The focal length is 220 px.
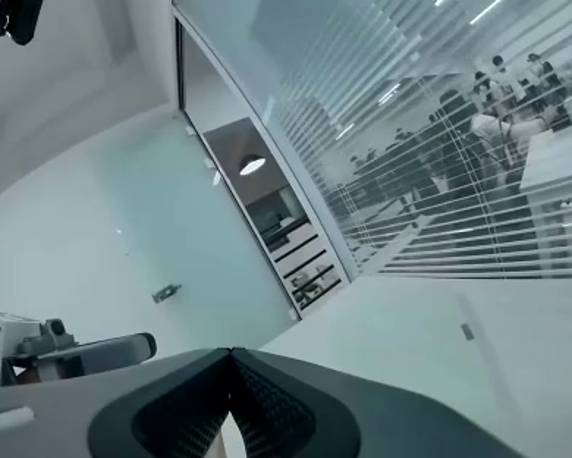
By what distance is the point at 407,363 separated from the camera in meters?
0.322

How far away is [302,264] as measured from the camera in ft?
6.868

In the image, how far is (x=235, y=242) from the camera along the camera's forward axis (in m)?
1.583

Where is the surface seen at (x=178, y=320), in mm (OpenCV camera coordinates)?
(-732, 646, 1337)

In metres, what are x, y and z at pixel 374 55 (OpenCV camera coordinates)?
(0.196, -0.351, 0.391)

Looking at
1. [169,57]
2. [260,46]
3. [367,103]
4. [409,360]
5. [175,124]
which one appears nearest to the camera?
[409,360]

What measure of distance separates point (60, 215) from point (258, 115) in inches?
62.99

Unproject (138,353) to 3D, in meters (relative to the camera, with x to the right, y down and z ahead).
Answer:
(-0.120, 0.106, 0.143)

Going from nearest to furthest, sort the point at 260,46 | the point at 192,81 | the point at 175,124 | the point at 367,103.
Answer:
the point at 367,103
the point at 260,46
the point at 192,81
the point at 175,124

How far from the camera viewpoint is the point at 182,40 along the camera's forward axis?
973 mm

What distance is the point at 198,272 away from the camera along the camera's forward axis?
1.444 metres

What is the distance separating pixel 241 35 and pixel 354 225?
75.3 centimetres

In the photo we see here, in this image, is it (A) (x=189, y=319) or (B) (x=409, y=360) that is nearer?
(B) (x=409, y=360)

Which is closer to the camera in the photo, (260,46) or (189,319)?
(260,46)

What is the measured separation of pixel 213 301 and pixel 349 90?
1.441m

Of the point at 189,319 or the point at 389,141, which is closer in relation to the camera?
the point at 389,141

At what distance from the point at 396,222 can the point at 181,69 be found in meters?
1.542

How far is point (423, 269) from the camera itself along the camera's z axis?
56.6 cm

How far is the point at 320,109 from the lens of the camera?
0.592 m

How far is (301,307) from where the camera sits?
77.86 inches

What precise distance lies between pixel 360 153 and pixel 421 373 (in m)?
0.499

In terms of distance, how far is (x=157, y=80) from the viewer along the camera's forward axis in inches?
60.40

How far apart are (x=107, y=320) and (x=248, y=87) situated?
1.669 metres
